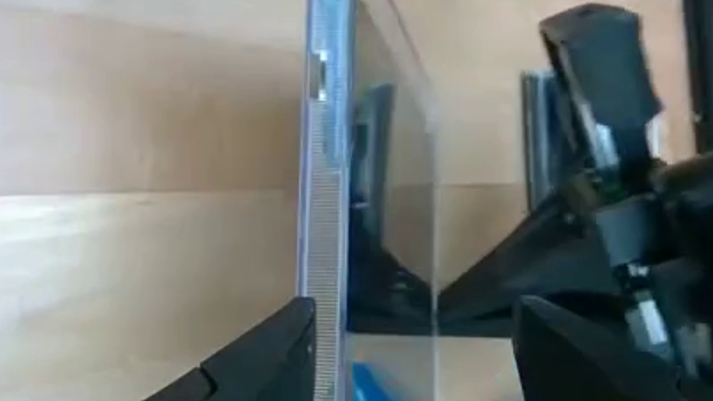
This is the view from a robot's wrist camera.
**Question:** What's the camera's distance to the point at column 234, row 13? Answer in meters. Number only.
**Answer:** 0.192

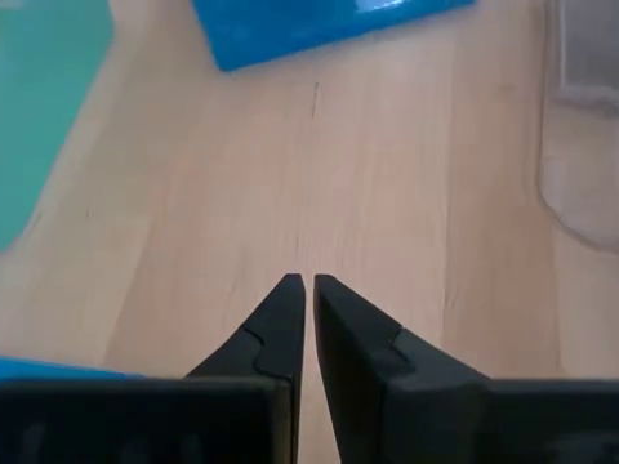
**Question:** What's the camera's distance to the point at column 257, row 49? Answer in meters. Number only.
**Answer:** 0.242

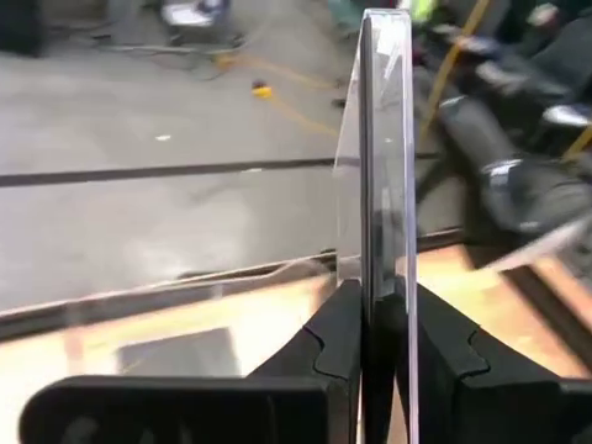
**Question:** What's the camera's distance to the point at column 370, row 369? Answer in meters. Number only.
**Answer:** 0.080

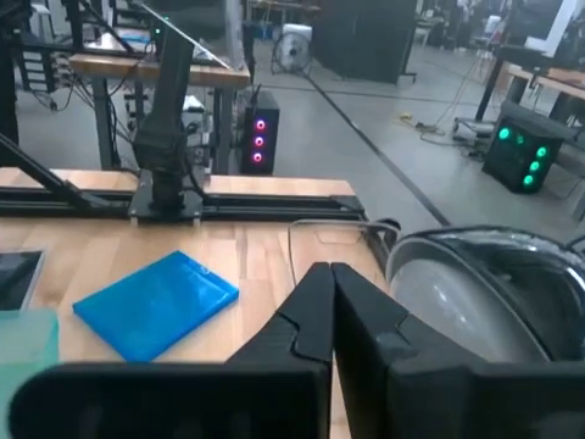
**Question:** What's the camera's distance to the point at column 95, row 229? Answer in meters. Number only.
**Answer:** 0.664

